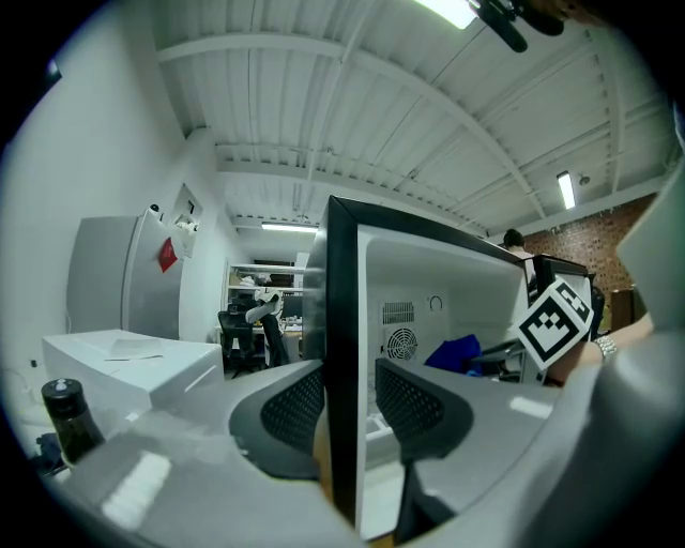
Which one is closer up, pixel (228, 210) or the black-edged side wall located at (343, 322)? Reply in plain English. The closer one is the black-edged side wall located at (343, 322).
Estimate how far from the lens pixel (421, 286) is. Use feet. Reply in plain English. Roughly 1.3 ft.
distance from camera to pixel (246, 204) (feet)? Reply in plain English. Its depth is about 8.7 ft.
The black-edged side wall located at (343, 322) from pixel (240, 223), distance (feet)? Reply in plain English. Somewhere around 13.0 ft.
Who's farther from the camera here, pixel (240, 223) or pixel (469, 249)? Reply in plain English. Pixel (240, 223) is farther.
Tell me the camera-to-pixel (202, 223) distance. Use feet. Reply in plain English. Roughly 4.9 ft from the viewpoint.
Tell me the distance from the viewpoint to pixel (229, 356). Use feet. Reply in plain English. Around 6.4 ft.
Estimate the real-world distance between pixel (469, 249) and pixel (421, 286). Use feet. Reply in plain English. Best guess: 0.8 ft.
